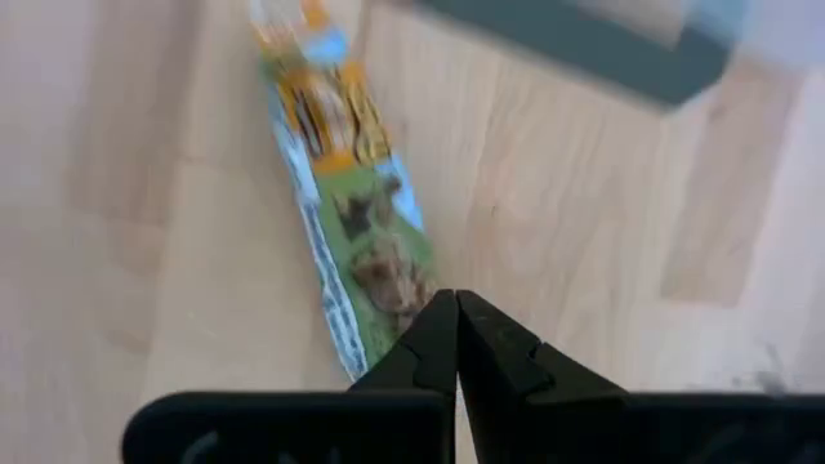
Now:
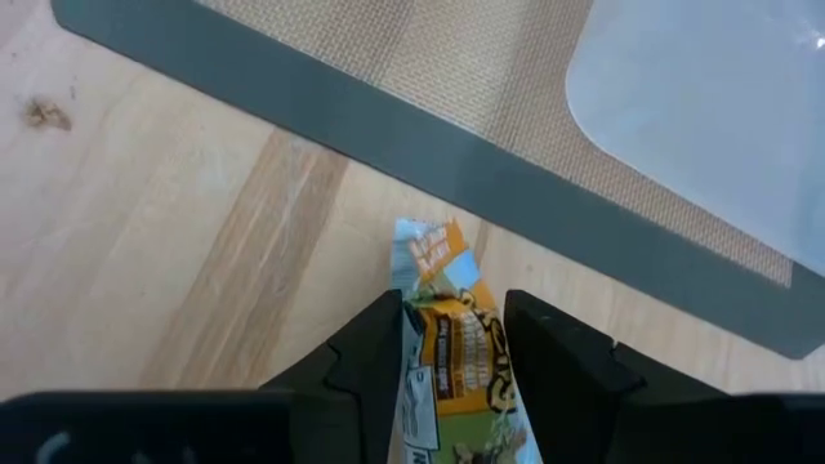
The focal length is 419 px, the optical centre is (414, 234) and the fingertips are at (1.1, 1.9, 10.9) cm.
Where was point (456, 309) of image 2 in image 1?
[310, 84]
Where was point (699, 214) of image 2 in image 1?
out of view
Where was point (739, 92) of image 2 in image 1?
out of view
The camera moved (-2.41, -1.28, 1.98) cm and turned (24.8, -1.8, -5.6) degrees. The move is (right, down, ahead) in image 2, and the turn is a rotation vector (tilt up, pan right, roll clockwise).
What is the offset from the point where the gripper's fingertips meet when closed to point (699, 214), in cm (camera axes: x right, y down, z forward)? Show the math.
In image 1: out of view, so can't triangulate
Estimated depth ~ 15.1 cm
Right of the camera = (x - centre x) * depth / focal length = (699 - 414) * 15.1 / 419 = 10.3 cm
Down from the camera = (y - centre y) * depth / focal length = (214 - 234) * 15.1 / 419 = -0.7 cm
Offset = (right, down, depth) - fingertips = (10.3, -0.7, 15.1) - (1.1, 1.9, 10.9) = (9.2, -2.6, 4.2) cm
Between the fingers? no
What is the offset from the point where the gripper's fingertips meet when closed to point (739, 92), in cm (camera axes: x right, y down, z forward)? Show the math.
In image 1: out of view, so can't triangulate
Estimated depth ~ 17.2 cm
Right of the camera ~ 13.5 cm
Down from the camera ~ -5.9 cm
Offset = (right, down, depth) - fingertips = (13.5, -5.9, 17.2) - (1.1, 1.9, 10.9) = (12.4, -7.8, 6.3) cm
Between the fingers? no
